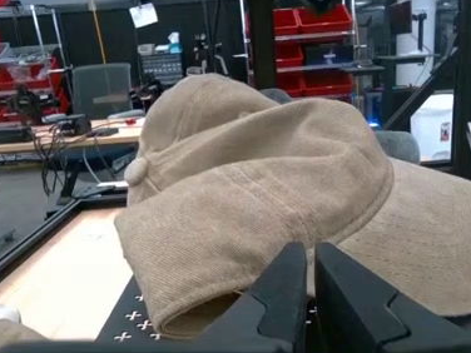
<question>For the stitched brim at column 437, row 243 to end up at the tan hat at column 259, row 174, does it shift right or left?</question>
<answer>left</answer>
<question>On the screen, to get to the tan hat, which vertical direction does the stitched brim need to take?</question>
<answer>up</answer>
